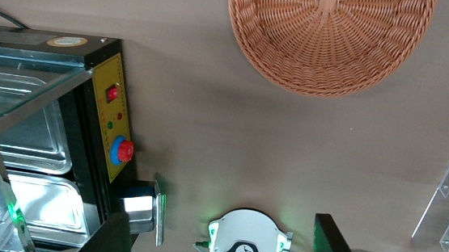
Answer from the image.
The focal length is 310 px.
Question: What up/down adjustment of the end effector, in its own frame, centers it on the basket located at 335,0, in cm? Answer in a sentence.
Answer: In gripper coordinates, the vertical correction needed to align with the basket located at 335,0 is 17.9cm up.

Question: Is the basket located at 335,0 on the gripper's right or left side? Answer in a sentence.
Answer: From the hand's current position, the basket located at 335,0 is to the right.

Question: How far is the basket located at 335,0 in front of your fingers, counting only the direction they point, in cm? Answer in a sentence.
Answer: Only counting the approach direction, the basket located at 335,0 is forward of the fingertip plane by 35.5cm.

